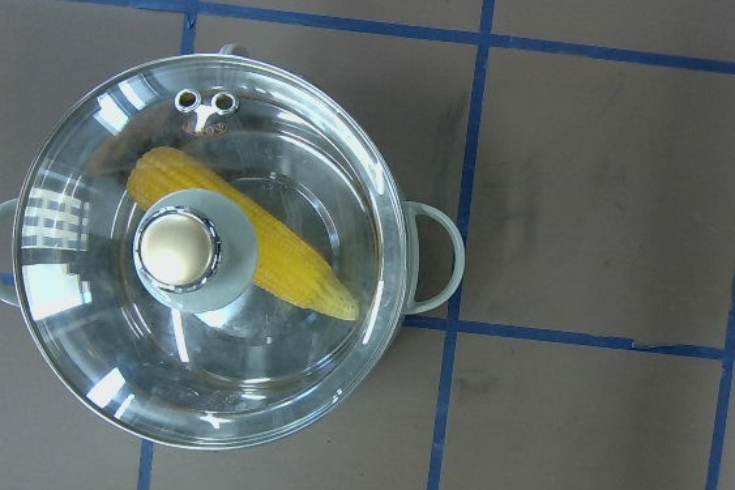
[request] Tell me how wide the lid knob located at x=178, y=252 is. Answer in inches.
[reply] 1.6 in
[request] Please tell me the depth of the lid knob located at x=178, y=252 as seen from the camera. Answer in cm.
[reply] 30.5 cm
